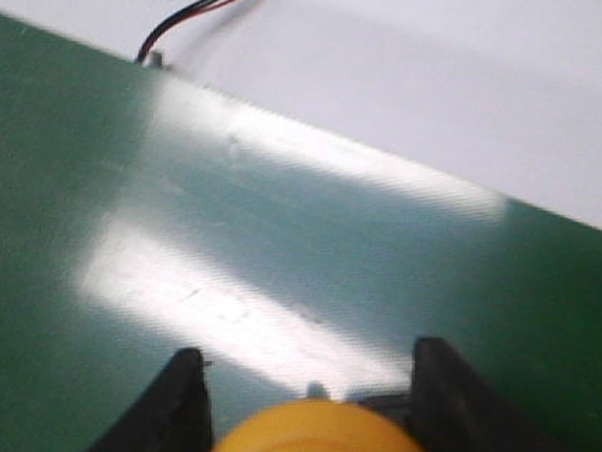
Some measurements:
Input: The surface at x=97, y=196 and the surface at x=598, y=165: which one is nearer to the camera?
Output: the surface at x=97, y=196
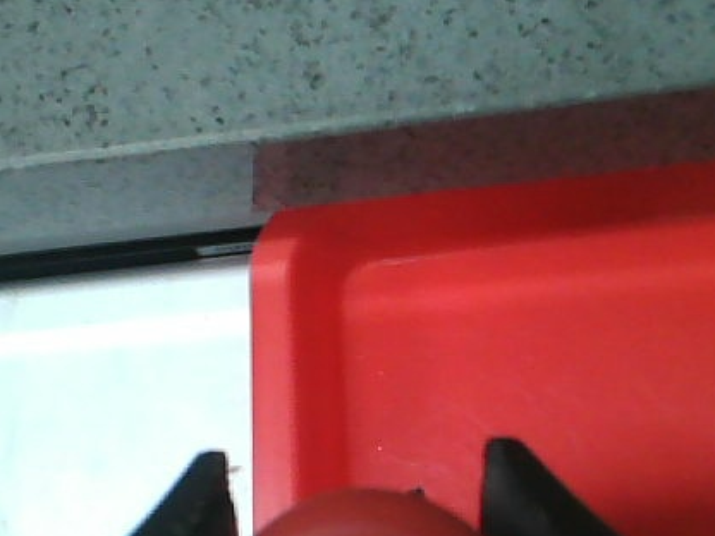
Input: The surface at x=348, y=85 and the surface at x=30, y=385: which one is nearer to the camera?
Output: the surface at x=348, y=85
